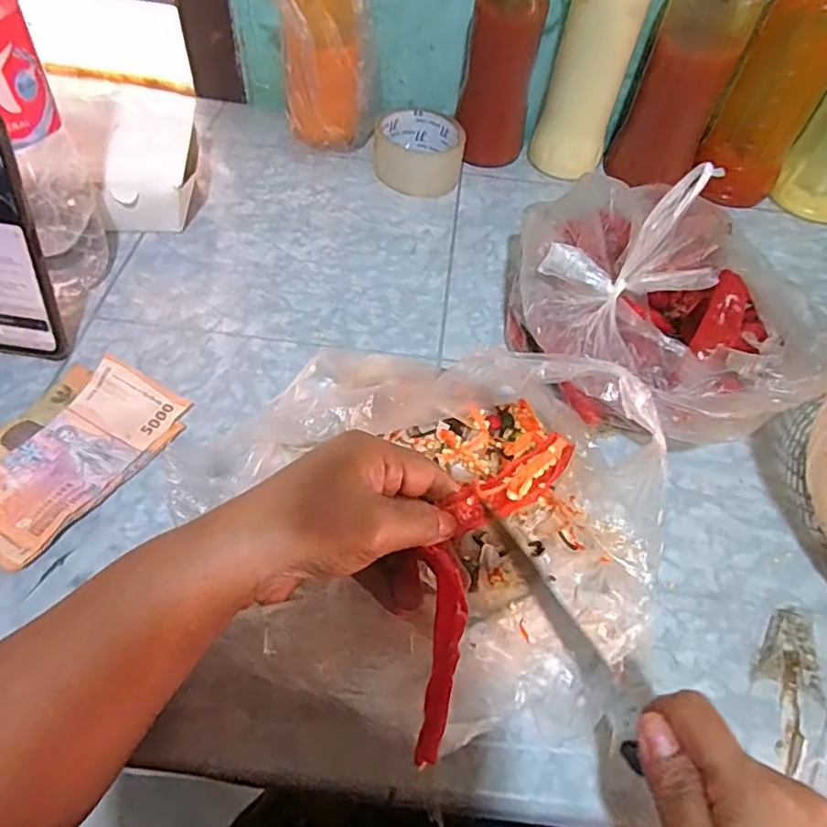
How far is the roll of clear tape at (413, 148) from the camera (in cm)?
59.3
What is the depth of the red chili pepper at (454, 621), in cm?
28.5
